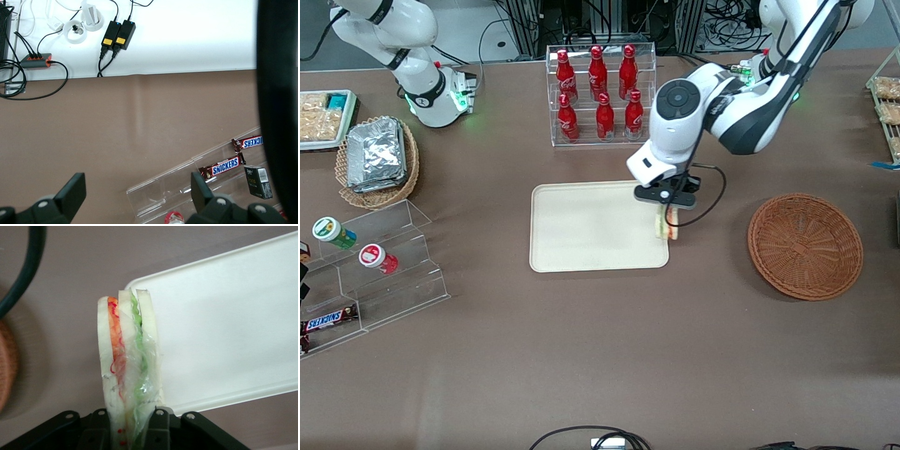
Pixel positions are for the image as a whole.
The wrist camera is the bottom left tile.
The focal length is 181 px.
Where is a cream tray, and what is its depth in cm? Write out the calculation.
Location: (233, 333)
Edges: (211, 257), (253, 399)
Span in pixels = sqrt((253 - 211)^2 + (399 - 257)^2) = 148 px
True span ≈ 27.2 cm
Depth = focal length * true span / span in pixels = 181 * 27.2 / 148 = 33.3 cm
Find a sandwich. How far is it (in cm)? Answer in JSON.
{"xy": [128, 361], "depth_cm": 12.7}
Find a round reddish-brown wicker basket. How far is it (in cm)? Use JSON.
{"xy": [7, 365], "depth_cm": 29.7}
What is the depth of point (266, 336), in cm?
32.1
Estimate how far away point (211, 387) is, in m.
0.343
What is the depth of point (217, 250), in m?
0.299
